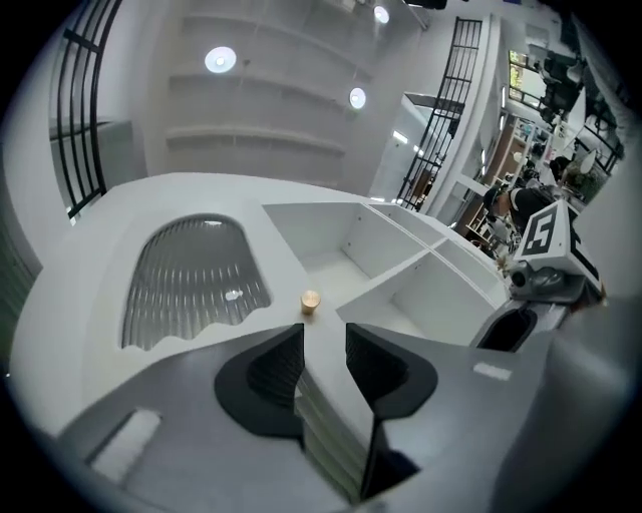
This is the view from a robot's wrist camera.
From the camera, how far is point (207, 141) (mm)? About 2367 mm
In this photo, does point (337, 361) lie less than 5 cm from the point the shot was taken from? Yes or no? No
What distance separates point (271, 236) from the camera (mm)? About 244 mm
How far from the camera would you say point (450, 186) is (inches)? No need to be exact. About 105 in
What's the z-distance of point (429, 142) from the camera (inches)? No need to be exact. About 118 in
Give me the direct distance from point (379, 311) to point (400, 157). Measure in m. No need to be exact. About 6.01 m
